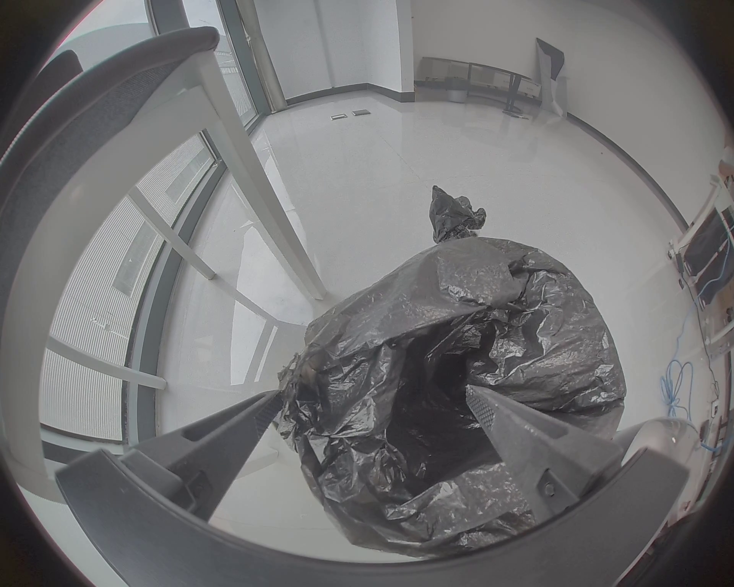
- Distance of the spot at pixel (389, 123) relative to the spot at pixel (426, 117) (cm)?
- 27.9cm
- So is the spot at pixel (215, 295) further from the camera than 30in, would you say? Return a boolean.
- false
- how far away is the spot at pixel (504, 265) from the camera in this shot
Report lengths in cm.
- 11.6cm
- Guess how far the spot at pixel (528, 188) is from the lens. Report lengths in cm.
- 54.6cm
